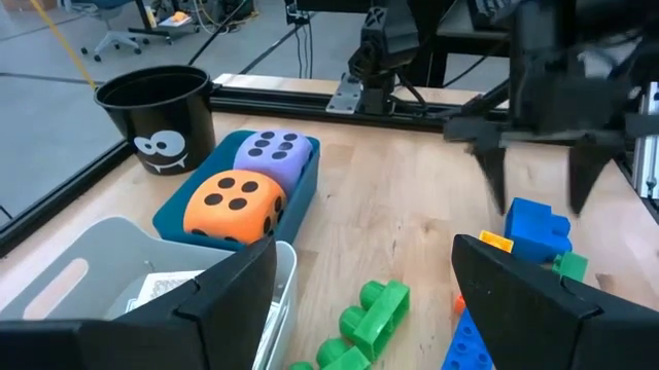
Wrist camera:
Looking at the image, how far left or right of the fingertips is the orange dotted cube located at (235, 207), in centimetres? Tell me briefly.

Approximately 10.0 centimetres to the left.

How far should I advance the hand so its fingertips are level with the orange dotted cube located at (235, 207), in centimetres? Answer in a sentence.

I'd say 18.6 centimetres.

